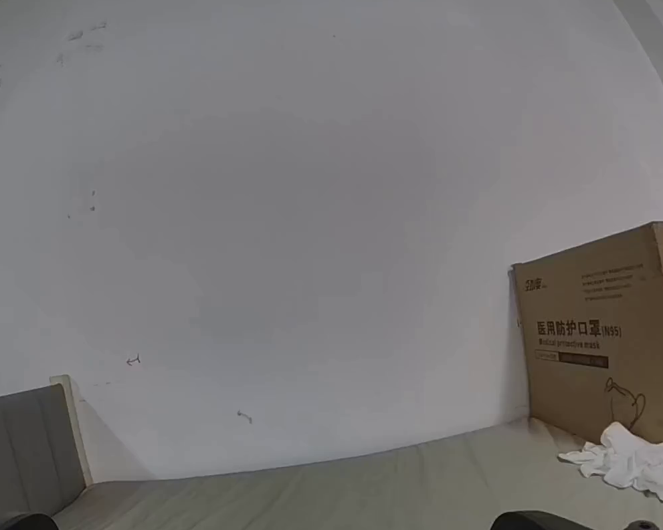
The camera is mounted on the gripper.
**Is the point at (x=478, y=191) farther from the camera than the point at (x=324, y=436), or is it the other way around?**
The point at (x=478, y=191)

**Please determine how far apart the point at (x=9, y=416) and the point at (x=413, y=498) are.**
About 102.0 cm

**Guess how far the point at (x=126, y=87) is from the lens.**
About 122.5 cm

**Of the point at (x=413, y=498) and the point at (x=344, y=350), which lies nearer to the camera?**
The point at (x=413, y=498)

